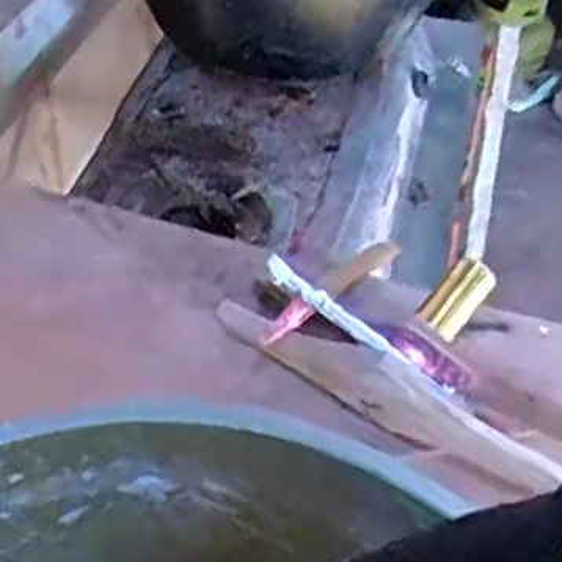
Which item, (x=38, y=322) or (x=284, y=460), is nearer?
(x=284, y=460)

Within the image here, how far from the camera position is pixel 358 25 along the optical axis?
109.0 cm

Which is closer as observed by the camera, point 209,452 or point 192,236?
point 209,452

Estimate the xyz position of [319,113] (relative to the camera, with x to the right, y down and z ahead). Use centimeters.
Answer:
(4.7, -20.4, 114.3)

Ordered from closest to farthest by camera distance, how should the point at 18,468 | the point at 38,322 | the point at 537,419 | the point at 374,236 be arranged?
the point at 18,468 < the point at 537,419 < the point at 38,322 < the point at 374,236

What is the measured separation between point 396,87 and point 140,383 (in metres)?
0.65

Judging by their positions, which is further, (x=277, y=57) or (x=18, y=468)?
(x=277, y=57)

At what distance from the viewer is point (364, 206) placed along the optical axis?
3.617ft

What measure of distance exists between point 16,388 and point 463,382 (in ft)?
1.05

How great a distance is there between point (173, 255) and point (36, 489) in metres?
0.31

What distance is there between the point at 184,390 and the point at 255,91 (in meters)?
0.54

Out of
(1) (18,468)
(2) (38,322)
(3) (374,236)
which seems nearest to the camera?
(1) (18,468)

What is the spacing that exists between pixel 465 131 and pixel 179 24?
485mm

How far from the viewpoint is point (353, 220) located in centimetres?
108.6

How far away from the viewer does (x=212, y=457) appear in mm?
484

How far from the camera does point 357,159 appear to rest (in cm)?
113.0

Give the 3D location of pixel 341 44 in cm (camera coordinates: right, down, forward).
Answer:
(7.1, -27.9, 110.6)

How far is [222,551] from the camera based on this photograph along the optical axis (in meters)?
0.52

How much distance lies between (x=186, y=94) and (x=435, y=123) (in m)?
0.37

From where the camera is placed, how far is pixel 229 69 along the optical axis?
1141 millimetres

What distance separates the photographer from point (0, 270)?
2.444ft

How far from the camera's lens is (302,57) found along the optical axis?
1.11 m

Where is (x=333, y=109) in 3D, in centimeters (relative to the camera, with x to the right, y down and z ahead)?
(6.4, -20.9, 114.1)
